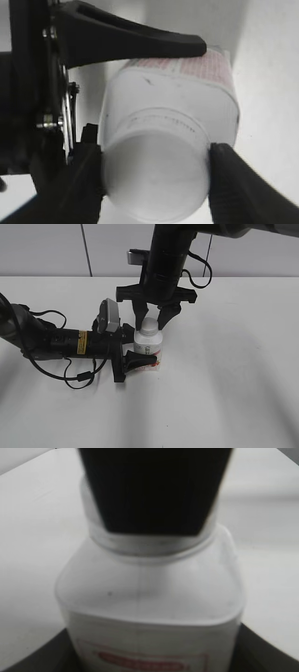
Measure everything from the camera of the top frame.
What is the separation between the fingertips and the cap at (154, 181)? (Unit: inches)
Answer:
0.6 inches.
